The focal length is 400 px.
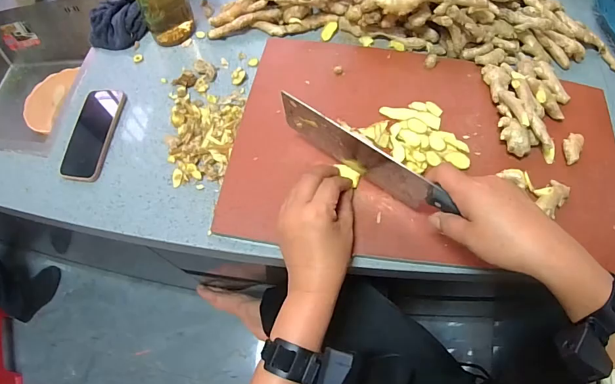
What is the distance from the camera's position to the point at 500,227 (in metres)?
0.297

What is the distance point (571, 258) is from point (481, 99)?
0.293 metres

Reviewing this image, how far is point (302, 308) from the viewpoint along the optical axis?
0.393 meters

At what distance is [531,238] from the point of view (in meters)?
0.284

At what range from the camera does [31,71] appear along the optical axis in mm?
907

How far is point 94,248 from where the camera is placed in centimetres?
125.6

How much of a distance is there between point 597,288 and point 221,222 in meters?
0.396

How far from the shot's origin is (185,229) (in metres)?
0.472

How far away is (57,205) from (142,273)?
85.1 centimetres

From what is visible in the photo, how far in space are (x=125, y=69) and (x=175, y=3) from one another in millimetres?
135

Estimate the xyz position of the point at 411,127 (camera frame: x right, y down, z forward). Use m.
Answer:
(0.128, -0.080, 0.482)

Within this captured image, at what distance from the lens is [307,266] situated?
1.297ft

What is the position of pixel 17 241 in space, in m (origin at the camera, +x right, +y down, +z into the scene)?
(-1.090, 0.204, 1.215)

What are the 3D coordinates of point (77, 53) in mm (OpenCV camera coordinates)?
(-602, -345, 876)

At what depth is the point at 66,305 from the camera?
1.250 m

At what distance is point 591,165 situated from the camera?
446 mm

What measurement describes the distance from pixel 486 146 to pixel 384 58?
190mm

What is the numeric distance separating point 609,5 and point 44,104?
50.10 inches
